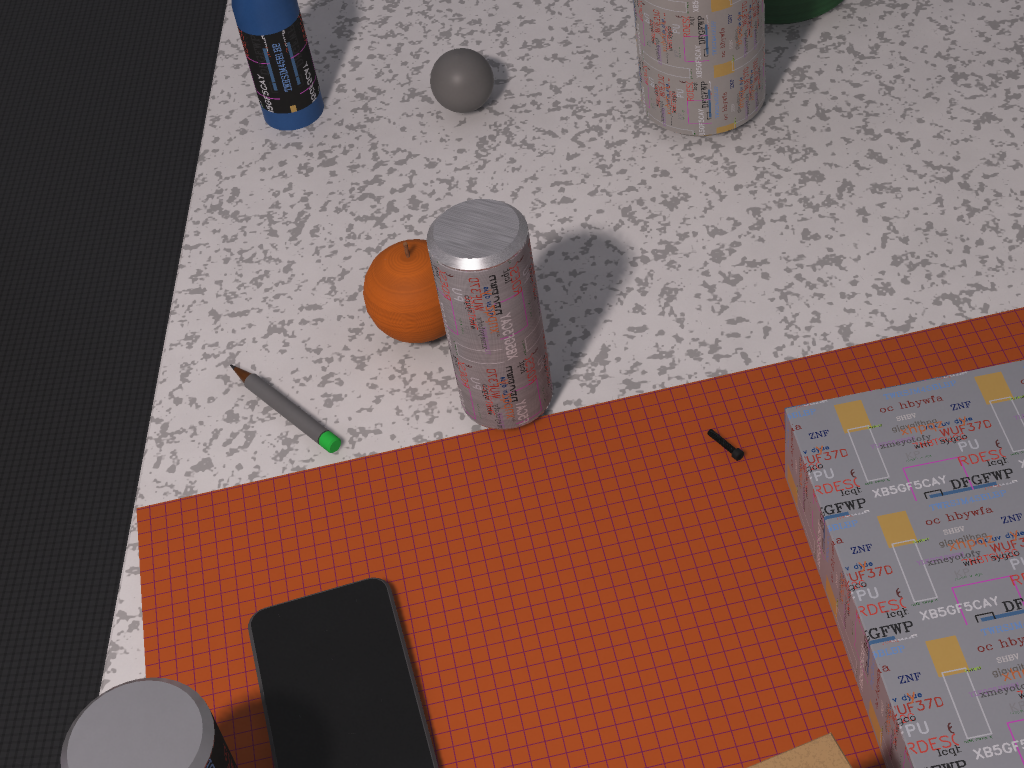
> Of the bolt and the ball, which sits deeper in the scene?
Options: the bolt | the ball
the ball
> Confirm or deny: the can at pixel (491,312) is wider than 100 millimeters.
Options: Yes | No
No
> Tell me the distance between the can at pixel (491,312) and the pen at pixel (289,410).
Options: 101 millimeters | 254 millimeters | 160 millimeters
160 millimeters
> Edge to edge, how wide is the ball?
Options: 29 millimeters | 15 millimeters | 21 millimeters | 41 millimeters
41 millimeters
